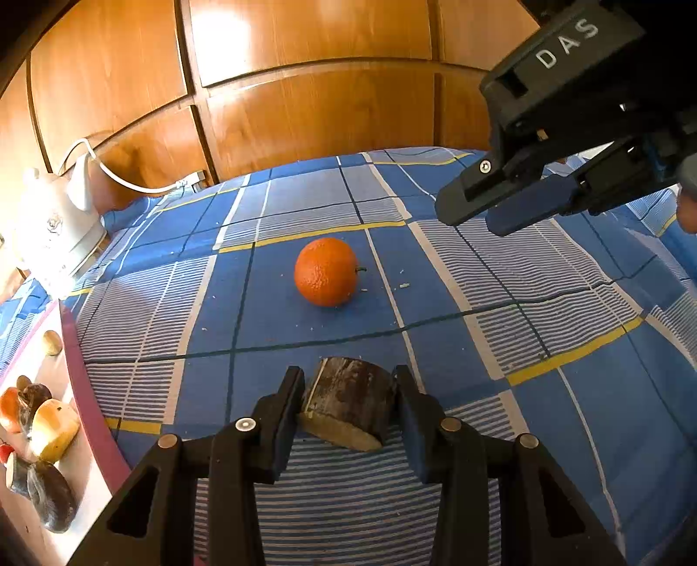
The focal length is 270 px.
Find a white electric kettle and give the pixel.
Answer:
(57, 231)

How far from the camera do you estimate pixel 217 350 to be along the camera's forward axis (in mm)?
141

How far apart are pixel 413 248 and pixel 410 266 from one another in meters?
0.021

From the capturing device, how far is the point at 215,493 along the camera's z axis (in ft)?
0.147

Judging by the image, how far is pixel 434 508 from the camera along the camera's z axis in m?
0.077

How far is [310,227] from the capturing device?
224 mm

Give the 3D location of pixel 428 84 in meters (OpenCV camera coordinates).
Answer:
(0.134, -0.357, 0.310)

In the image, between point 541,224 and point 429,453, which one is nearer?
point 429,453

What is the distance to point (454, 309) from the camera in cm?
14.9

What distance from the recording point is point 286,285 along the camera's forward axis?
0.175 metres

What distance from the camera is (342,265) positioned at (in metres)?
0.141

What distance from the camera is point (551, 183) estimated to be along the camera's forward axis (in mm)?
93

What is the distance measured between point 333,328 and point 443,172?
27.3cm

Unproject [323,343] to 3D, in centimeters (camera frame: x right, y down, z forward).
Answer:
(-1.2, 2.1, 14.1)

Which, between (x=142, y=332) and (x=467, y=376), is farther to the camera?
(x=142, y=332)

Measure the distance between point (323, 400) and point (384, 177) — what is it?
0.277 meters

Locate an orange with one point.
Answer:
(326, 271)

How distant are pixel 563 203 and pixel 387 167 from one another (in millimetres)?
262
